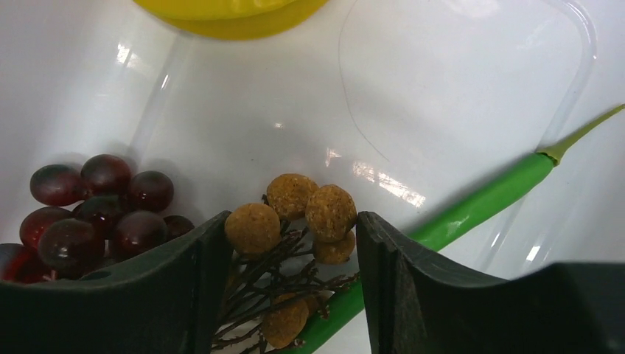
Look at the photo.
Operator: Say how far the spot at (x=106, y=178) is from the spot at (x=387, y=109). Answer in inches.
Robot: 5.4
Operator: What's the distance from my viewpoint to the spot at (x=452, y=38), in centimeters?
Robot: 16.2
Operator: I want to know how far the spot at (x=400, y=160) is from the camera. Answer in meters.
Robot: 0.168
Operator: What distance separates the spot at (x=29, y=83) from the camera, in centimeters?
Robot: 12.6
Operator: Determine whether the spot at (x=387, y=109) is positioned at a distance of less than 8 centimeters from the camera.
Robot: No.
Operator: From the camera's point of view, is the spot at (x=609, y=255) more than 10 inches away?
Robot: No.
